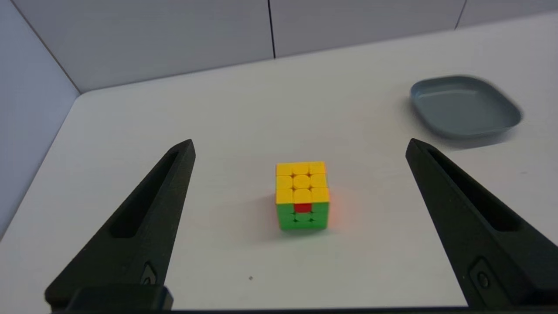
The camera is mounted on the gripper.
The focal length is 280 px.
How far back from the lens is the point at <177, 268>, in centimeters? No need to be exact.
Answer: Roughly 31 cm from the viewpoint.
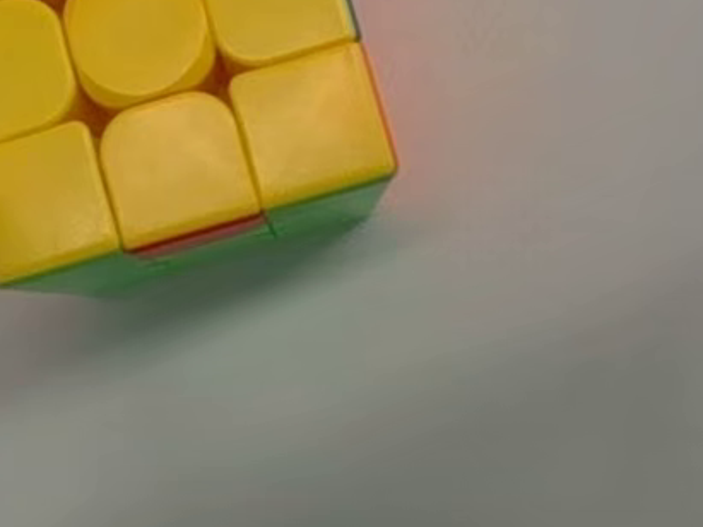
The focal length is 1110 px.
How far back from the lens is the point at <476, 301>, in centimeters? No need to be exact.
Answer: Roughly 20 cm from the viewpoint.
